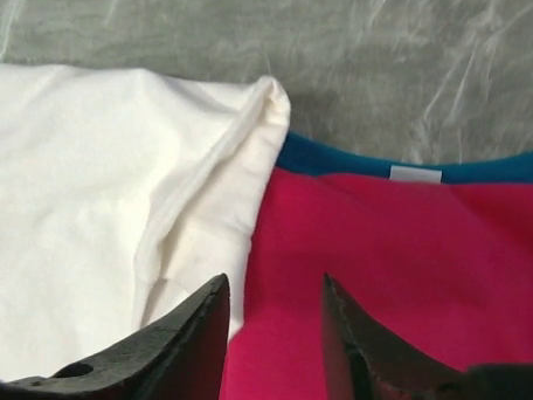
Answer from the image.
> Please find the distance between the cloth at column 76, row 197 and the gripper's fingertips.
Options: 7.9 cm | 13.4 cm
13.4 cm
